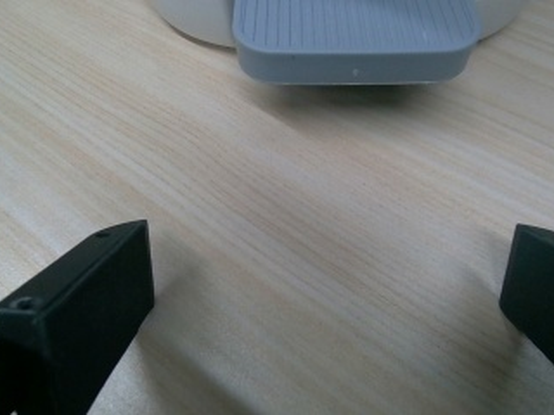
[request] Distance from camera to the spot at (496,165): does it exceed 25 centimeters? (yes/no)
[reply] no
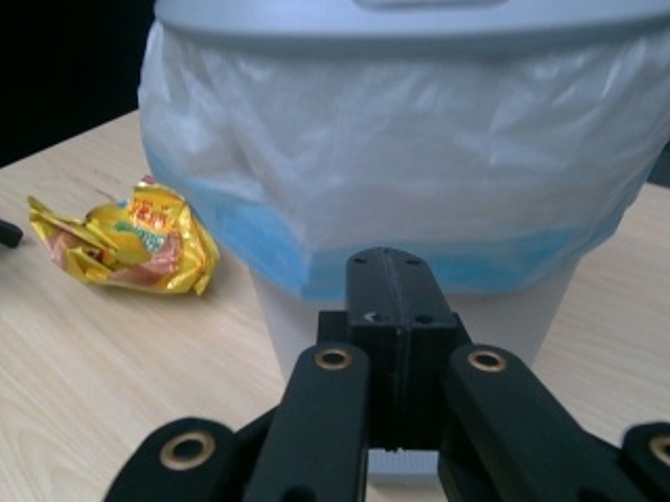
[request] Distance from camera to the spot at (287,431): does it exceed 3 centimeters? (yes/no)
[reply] yes
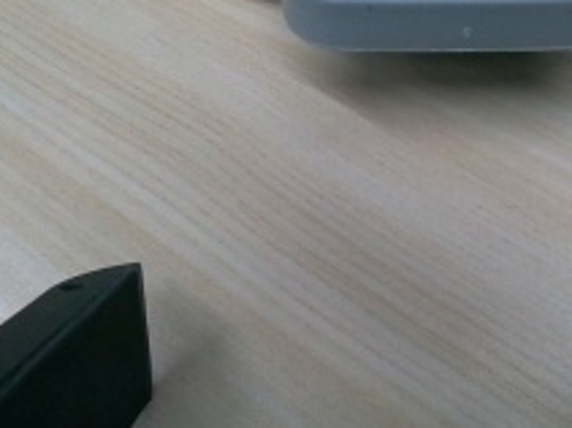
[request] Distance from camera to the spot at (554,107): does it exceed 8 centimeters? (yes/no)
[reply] yes
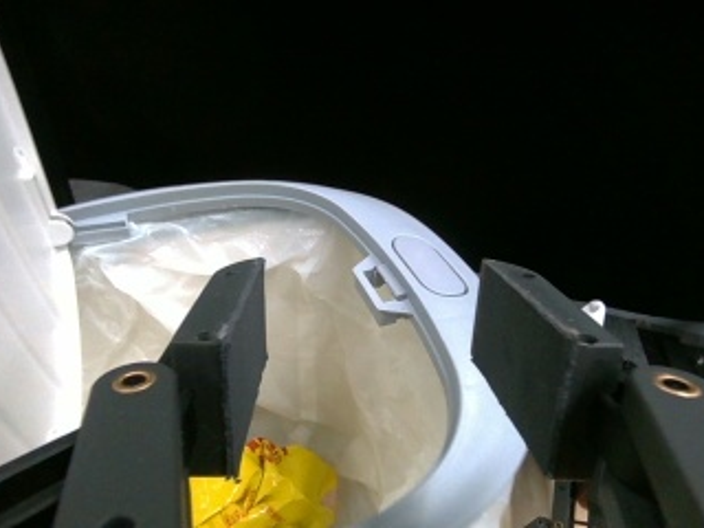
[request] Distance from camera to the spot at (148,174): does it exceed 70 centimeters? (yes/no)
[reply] yes
